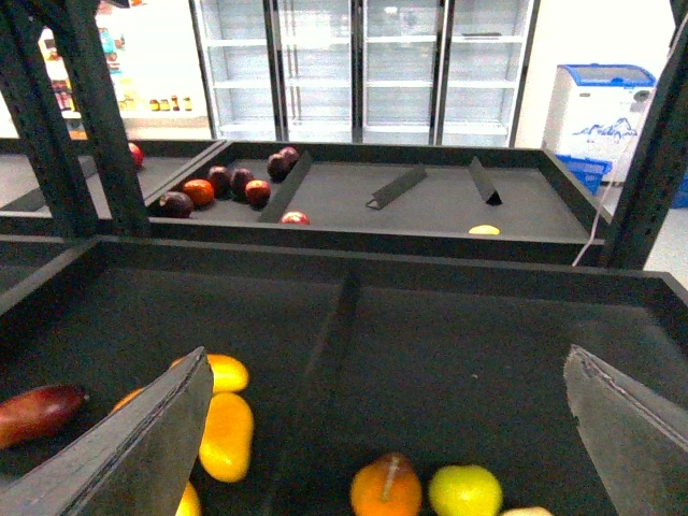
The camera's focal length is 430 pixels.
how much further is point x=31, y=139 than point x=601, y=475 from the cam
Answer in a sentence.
How much farther point x=31, y=139 is than point x=601, y=475 from the camera: 76 cm.
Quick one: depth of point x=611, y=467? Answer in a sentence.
The range from the camera to point x=611, y=467 is 8 cm.
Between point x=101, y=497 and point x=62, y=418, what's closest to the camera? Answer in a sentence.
Out of point x=101, y=497 and point x=62, y=418, closest to the camera is point x=101, y=497.
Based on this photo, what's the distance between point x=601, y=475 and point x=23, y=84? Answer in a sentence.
The straight-line distance between point x=601, y=475 and point x=23, y=84 is 103 cm.
